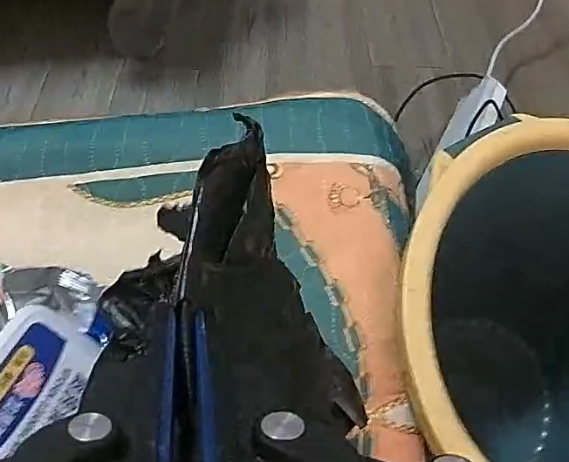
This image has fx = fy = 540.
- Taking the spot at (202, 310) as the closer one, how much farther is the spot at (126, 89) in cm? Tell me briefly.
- About 59.2 cm further away.
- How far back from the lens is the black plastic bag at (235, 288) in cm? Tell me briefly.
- I'd say 12.2 cm.
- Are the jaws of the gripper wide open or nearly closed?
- The jaws of the gripper are nearly closed.
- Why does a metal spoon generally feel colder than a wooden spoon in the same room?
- Metal conducts heat away from the hand more quickly than wood does.
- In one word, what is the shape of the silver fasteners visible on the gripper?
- Round
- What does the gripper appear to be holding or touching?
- Crumpled black plastic
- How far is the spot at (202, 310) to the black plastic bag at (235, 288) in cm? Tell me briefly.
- Straight line: 1.1 cm.
